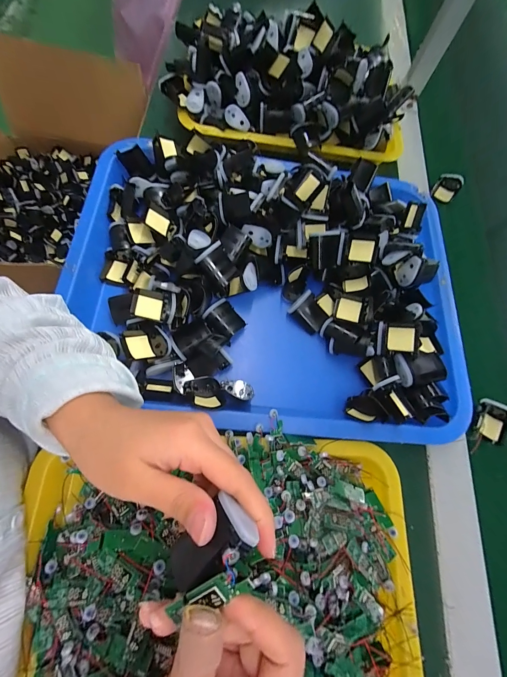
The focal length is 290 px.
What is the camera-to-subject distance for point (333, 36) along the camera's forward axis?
0.407m

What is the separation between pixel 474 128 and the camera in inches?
19.67

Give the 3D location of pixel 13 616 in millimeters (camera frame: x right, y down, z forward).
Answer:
(-165, 190, 202)

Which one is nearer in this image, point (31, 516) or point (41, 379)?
point (41, 379)

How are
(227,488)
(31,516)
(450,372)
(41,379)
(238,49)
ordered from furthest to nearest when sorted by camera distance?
(238,49) > (450,372) > (31,516) > (41,379) > (227,488)

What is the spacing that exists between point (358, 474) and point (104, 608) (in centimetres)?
23.5

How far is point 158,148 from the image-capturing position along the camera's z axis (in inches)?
13.71

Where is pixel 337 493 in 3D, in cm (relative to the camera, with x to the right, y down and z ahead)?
(7.7, 14.1, 26.9)

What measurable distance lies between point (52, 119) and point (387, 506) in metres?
1.301

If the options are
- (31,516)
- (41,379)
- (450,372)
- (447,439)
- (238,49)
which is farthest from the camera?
(238,49)

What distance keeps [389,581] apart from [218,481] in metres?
0.210

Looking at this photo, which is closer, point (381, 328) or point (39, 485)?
point (39, 485)

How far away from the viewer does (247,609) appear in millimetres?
133

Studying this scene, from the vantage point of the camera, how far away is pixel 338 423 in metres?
0.289

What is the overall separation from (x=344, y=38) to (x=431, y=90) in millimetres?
185

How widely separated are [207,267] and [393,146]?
14.00 inches

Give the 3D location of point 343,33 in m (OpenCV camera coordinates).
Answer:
(0.132, -0.448, 0.432)

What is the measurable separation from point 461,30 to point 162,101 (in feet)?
1.498

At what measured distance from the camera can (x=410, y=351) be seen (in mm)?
313

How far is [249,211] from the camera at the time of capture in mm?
321

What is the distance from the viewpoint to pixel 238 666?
0.145m

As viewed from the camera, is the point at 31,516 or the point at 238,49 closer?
the point at 31,516

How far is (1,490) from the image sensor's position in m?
0.209
